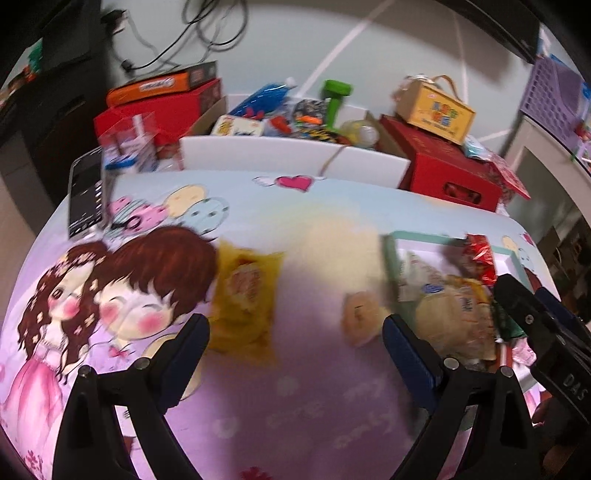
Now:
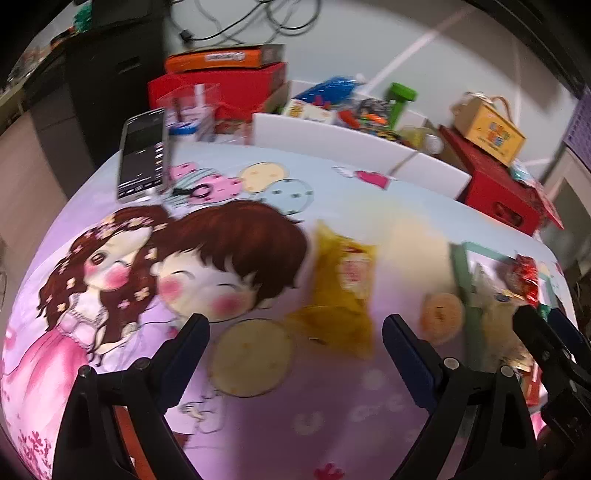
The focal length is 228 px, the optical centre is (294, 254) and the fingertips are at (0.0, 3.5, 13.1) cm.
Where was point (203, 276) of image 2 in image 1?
[132, 300]
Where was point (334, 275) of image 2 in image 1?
[222, 288]
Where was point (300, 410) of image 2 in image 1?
[217, 415]
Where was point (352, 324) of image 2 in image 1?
[251, 334]
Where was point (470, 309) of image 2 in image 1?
[400, 305]
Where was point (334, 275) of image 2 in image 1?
[223, 289]
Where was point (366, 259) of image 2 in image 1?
[256, 268]
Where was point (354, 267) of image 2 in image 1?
[241, 279]
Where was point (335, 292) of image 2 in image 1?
[221, 304]
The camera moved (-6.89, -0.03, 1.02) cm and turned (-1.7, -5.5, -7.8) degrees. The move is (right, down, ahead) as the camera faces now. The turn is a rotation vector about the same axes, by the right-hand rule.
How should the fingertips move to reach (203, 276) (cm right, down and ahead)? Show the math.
Same point in image 1: (132, 300)
Lens distortion: too large to triangulate
Depth by eye ≈ 18.8 cm
Right of the camera ≈ -8.0 cm
Down from the camera ≈ 2.0 cm
Offset = (right, down, depth) - fingertips = (-8.0, 2.0, 18.8) - (0.0, 3.5, 13.1) = (-8.0, -1.5, 5.7) cm
Would the fingertips close on that exact spot? no
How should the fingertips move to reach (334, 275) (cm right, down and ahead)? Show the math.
Same point in image 1: (222, 288)
Lens distortion: small
Corrected for the turn = (222, 288) rotated by (1.7, 5.5, 7.8) degrees = (242, 272)
Disparity in x = 242 - 334 = -92 px
Pixels from centre = 242 - 294 = -52 px
Depth = (focal length × move right - pixels from centre × move ahead) / disparity = (228 × (-6.89) - (-52) × 1.02) / (-92) = (-1570.92 - (-53.04)) / (-92) = -1517.88 / (-92) = 16.5 cm
Right of the camera = (x - centre x) × depth / focal length = (334 - 294) × 16.5 / 228 = 2.9 cm
Down from the camera = (y - centre y) × depth / focal length = (275 - 254) × 16.5 / 228 = 1.5 cm
Offset = (right, down, depth) - fingertips = (2.9, 1.5, 16.5) - (0.0, 3.5, 13.1) = (2.9, -2.0, 3.4) cm
Would the fingertips close on that exact spot? no
